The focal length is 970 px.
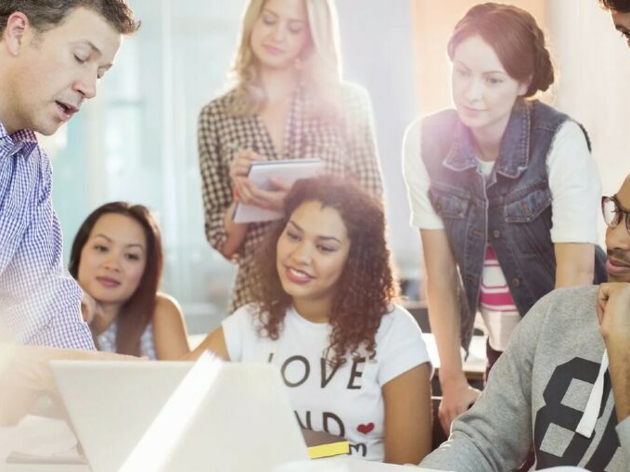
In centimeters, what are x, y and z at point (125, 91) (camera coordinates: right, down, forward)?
(-105, -80, 536)

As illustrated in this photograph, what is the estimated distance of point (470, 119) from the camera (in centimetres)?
225

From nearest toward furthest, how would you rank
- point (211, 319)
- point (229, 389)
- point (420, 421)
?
1. point (229, 389)
2. point (420, 421)
3. point (211, 319)

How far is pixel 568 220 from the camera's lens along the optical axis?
2175 mm

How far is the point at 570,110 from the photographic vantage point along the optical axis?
135 inches

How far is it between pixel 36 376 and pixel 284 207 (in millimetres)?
1167

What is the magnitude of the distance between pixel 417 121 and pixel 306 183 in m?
0.31

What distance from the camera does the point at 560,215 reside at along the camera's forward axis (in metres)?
2.18

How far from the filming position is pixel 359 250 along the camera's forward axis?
2.26 m

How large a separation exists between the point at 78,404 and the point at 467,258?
1.32 m

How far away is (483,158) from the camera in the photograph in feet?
7.50

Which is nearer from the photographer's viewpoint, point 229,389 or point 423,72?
point 229,389

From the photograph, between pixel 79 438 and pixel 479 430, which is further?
pixel 479 430

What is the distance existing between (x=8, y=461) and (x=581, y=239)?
1304 millimetres

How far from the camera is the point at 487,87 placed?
2.22 m

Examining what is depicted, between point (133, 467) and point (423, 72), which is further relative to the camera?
point (423, 72)

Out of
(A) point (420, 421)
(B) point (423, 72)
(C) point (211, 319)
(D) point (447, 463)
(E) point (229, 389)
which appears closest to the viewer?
(E) point (229, 389)

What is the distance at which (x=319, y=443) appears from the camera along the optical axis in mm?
1808

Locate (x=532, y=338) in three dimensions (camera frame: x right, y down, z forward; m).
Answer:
(0.37, 0.17, 1.63)

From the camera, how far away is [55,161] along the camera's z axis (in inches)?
203

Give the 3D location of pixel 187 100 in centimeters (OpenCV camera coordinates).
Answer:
(-70, -75, 535)

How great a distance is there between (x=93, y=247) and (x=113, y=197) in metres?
2.71

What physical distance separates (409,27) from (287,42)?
2.24 metres
